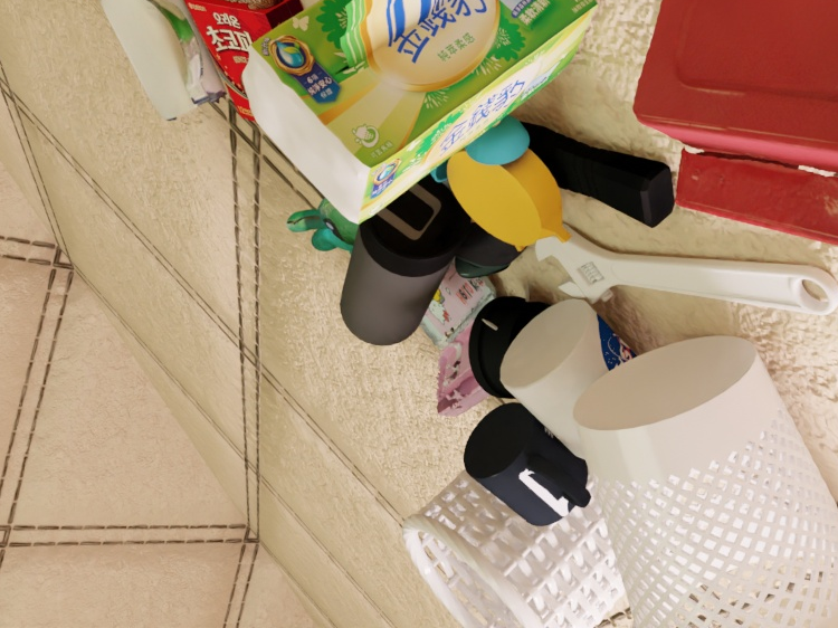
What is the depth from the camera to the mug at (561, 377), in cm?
82.3
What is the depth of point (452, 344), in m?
0.974
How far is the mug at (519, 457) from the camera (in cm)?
82.5
